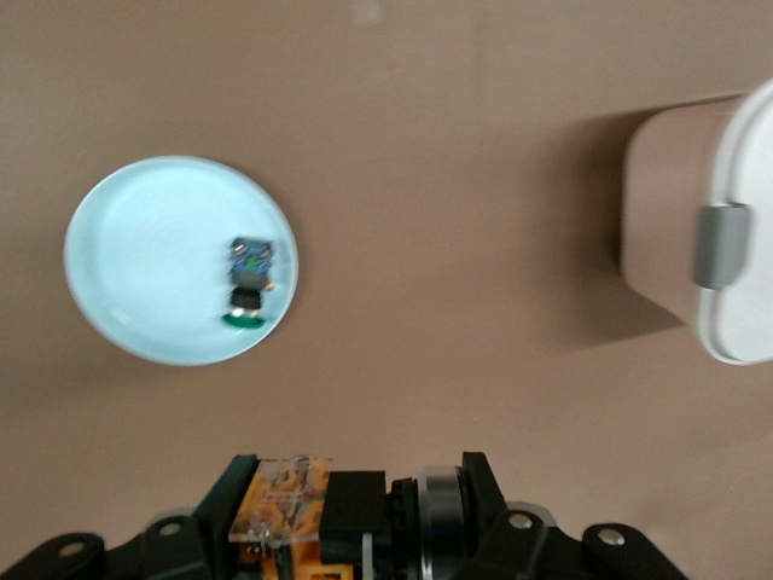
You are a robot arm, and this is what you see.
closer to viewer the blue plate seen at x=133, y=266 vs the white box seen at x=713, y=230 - the white box
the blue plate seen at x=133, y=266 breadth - 19.2 centimetres
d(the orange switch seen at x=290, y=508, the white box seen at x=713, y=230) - 36.6 centimetres
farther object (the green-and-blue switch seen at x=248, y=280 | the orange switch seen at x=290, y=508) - the green-and-blue switch
